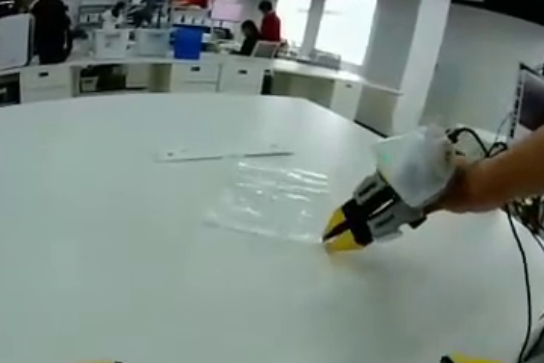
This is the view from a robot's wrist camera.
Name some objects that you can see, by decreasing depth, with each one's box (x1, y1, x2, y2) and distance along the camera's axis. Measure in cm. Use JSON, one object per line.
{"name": "white cabinet", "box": [329, 80, 363, 121], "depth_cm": 318.2}
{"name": "white cabinet", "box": [218, 59, 267, 95], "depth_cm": 249.5}
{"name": "white cabinet", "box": [168, 60, 221, 92], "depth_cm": 230.3}
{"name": "blue box", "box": [174, 27, 204, 60], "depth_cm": 224.7}
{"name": "white cabinet", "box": [20, 64, 74, 103], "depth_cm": 171.2}
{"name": "clear plastic bag", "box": [204, 160, 329, 242], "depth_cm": 49.5}

